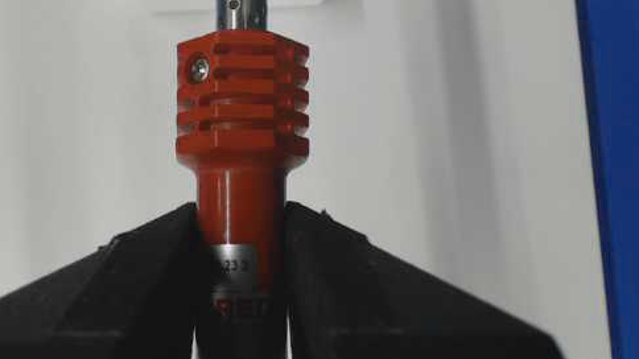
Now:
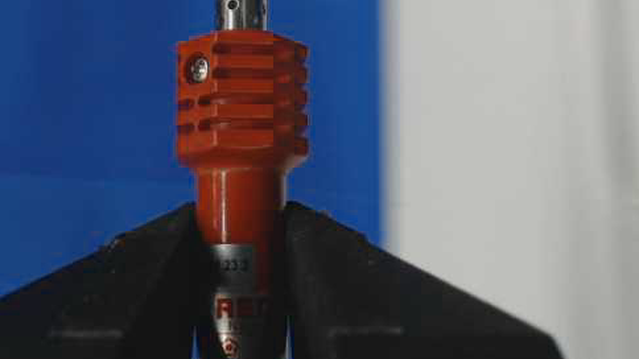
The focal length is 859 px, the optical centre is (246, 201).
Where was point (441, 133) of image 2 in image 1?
out of view
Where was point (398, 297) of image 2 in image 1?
on the gripper
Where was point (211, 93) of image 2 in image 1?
moved
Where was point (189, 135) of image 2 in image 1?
moved
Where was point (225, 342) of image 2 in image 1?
moved
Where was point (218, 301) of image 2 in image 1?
moved
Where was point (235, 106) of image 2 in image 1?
moved
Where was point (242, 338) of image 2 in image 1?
moved
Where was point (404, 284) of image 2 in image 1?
on the gripper
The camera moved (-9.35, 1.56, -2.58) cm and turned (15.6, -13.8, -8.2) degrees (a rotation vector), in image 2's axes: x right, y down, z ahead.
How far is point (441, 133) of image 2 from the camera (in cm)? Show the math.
Match in image 1: out of view, so can't triangulate
Depth ~ 31.4 cm
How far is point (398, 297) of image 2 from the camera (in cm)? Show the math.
Match in image 1: it moves with the camera, so can't triangulate
Depth ~ 9.5 cm
